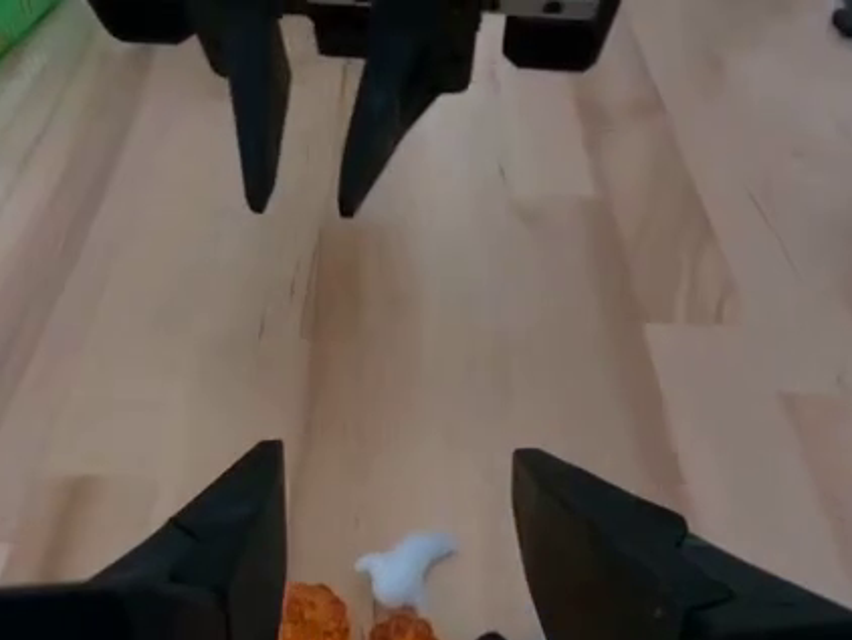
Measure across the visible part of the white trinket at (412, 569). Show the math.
Physical span ≈ 1.8 cm
Opposite edges: (400, 541), (423, 595)
Span in the image = √((423 − 400)² + (595 − 541)²) = 59 px
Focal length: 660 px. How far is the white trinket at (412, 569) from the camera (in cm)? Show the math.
Depth = focal length × physical span ÷ span in the image = 660 × 1.8 ÷ 59 = 20.1 cm
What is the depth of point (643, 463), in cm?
23.5
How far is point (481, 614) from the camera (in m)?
0.204
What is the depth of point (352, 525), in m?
0.222
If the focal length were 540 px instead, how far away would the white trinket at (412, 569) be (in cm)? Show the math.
Depth = focal length × physical span ÷ span in the image = 540 × 1.8 ÷ 59 = 16.5 cm
